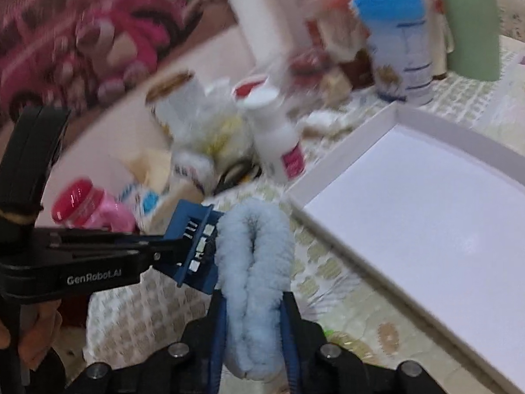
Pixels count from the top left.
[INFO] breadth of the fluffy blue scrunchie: 2.8 centimetres
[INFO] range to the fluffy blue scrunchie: 11.8 centimetres
